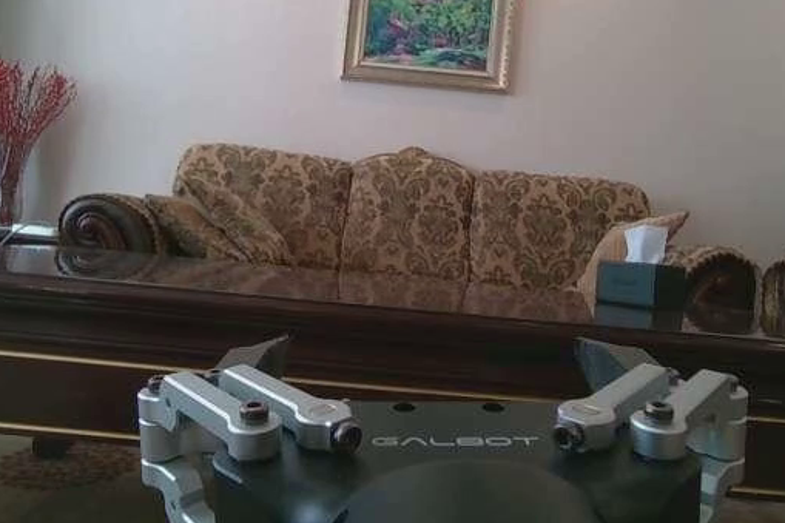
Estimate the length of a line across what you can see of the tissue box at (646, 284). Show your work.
Actual size ≈ 15.4 cm
Opposite edges: (597, 281), (686, 288)
Size in the image = √((686 − 597)² + (288 − 281)²) = 89 px
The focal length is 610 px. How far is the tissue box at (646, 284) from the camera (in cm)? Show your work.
Distance = focal length × actual size / size in the image = 610 × 15.4 / 89 = 105.6 cm
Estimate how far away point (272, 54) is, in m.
2.78
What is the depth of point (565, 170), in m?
2.74
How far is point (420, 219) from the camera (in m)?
2.43
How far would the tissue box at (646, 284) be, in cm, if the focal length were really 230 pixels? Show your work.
Distance = focal length × actual size / size in the image = 230 × 15.4 / 89 = 39.8 cm
